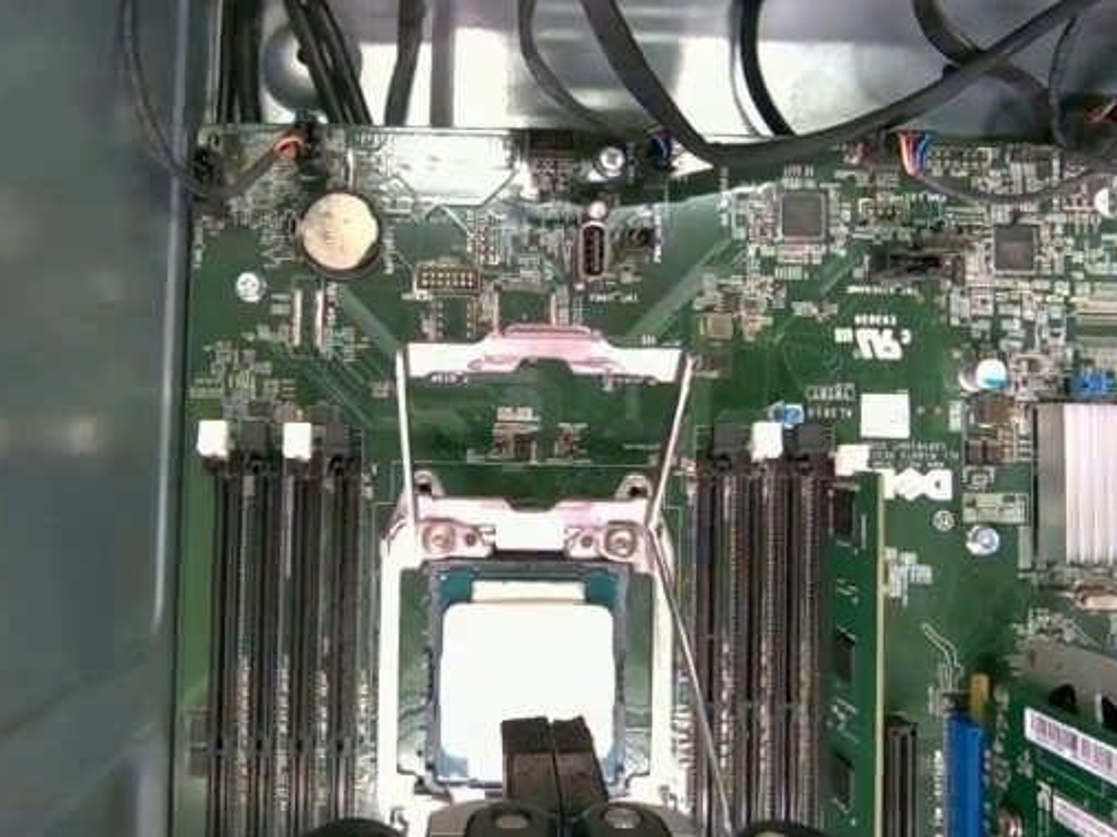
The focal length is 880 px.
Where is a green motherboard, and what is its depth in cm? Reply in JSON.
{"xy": [573, 276], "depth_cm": 23.2}
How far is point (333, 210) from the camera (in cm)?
22.6
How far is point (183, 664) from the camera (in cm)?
22.5
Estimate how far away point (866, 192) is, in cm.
23.4
